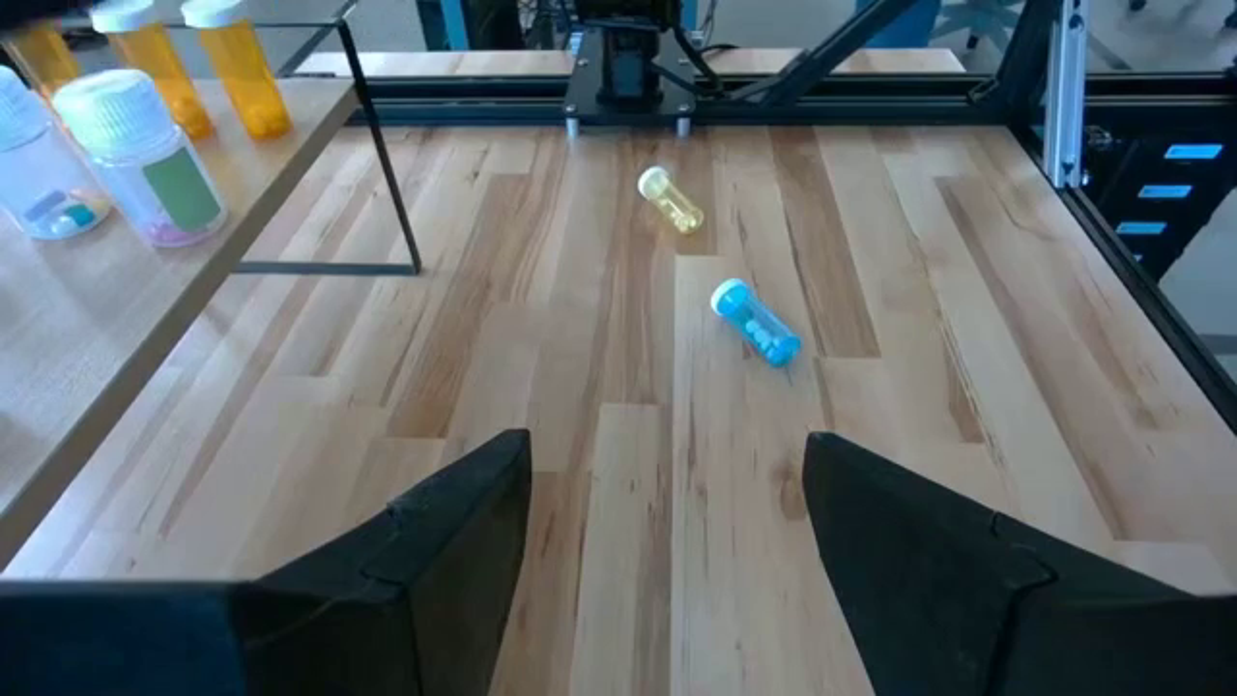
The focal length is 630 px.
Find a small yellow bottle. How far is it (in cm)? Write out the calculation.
Position in the image: (654, 184)
Endpoints: (644, 173), (699, 227)
Apparent size = √((699 − 644)² + (227 − 173)²) = 77 px
Actual size ≈ 6.5 cm
Depth = focal length × actual size / apparent size = 630 × 6.5 / 77 = 53.2 cm
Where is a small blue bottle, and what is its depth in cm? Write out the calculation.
Position in the image: (770, 337)
Endpoints: (719, 286), (791, 358)
Apparent size = √((791 − 719)² + (358 − 286)²) = 102 px
Actual size ≈ 6.8 cm
Depth = focal length × actual size / apparent size = 630 × 6.8 / 102 = 42.0 cm
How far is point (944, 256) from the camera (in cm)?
46.9
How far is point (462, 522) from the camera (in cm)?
7.1
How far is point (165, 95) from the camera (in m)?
0.308
